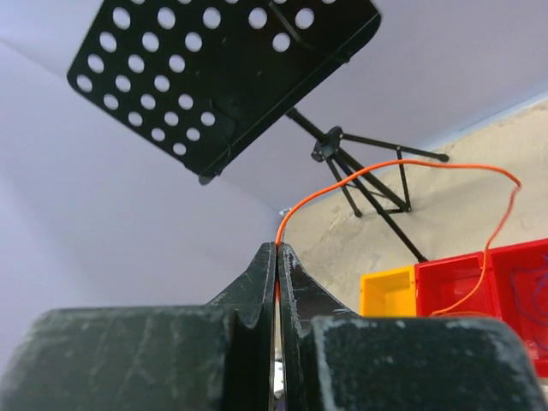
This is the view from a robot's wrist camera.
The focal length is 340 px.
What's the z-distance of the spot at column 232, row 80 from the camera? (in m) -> Approximately 0.496 metres.
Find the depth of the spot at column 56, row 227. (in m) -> Approximately 0.740 metres.
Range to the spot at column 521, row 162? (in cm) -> It's about 63.9 centimetres away.
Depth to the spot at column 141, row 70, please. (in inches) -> Roughly 19.4 inches.
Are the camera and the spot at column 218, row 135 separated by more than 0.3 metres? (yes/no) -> yes
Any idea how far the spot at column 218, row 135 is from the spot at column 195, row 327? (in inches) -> 22.1 inches
